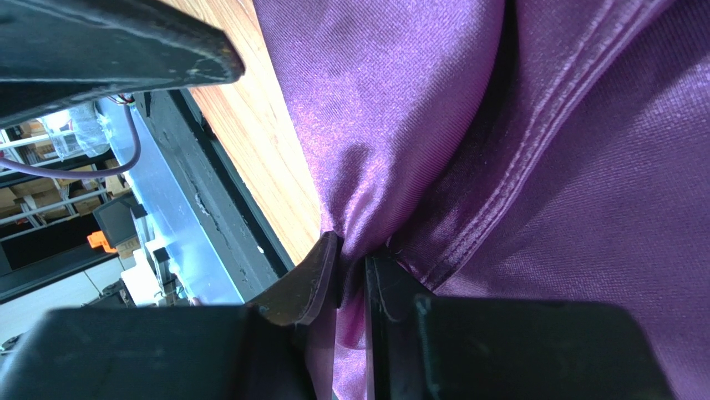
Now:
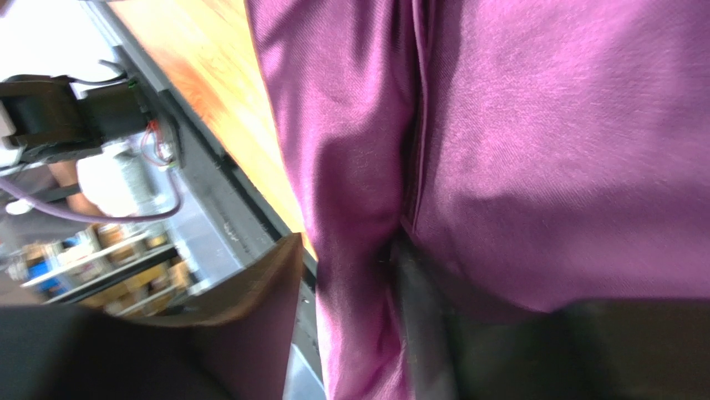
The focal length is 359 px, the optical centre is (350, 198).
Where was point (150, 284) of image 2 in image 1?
[74, 184]
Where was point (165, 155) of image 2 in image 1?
[126, 95]
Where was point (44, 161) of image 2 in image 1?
out of view
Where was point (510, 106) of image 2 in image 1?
hidden
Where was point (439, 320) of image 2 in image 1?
on the gripper
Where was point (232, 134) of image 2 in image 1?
[224, 121]
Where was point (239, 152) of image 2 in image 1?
[231, 142]
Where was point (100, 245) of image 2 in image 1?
[14, 134]
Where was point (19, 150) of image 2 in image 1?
out of view
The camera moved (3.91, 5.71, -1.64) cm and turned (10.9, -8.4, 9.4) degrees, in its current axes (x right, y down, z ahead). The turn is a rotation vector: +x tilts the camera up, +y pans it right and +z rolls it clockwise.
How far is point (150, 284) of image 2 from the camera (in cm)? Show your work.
In image 1: (74, 184)
Lens distortion: small
With the camera's turn undone = (74, 184) rotated by (-10.9, 8.4, -9.4) degrees = (152, 289)
Disparity in y = 289 - 284 = 5 px, too small to triangulate
Depth ≈ 457.7 cm
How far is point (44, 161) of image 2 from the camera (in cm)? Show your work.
In image 1: out of view, so can't triangulate
Depth ≈ 37.9 cm
